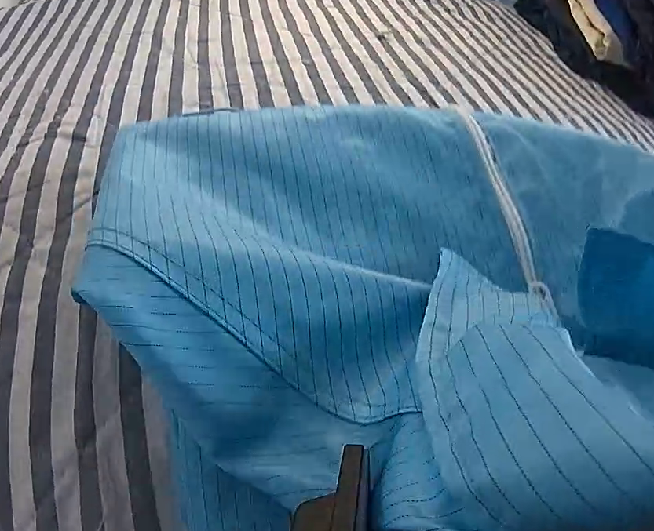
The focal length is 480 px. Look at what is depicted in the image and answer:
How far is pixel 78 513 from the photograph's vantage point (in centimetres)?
15.0

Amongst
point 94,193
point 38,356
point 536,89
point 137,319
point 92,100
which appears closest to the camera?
point 137,319

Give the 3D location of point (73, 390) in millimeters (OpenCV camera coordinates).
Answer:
(-111, 49, 182)

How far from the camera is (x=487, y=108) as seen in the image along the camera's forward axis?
0.39 meters

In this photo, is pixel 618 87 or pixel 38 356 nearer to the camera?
pixel 38 356

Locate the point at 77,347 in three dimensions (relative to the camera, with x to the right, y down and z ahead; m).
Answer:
(-0.114, 0.033, 0.194)

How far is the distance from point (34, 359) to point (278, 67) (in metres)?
0.30

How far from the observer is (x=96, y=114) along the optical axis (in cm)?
31.3

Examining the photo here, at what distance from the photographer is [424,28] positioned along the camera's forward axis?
50.4 centimetres

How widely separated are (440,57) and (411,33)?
0.06 m

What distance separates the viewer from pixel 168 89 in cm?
34.4

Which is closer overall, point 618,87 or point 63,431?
point 63,431

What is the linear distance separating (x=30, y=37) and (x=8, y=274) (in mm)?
372

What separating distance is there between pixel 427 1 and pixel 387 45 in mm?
198

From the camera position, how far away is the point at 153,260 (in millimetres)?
155

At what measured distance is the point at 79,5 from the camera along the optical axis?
18.45 inches

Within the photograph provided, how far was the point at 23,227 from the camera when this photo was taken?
0.771ft

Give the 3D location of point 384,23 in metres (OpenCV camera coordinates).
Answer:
(0.057, -0.279, 0.497)

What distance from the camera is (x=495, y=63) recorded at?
1.549ft

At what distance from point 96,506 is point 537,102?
18.60 inches

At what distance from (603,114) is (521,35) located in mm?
192

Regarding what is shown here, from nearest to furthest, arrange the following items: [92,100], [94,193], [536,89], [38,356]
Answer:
[38,356]
[94,193]
[92,100]
[536,89]

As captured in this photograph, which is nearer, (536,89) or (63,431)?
(63,431)
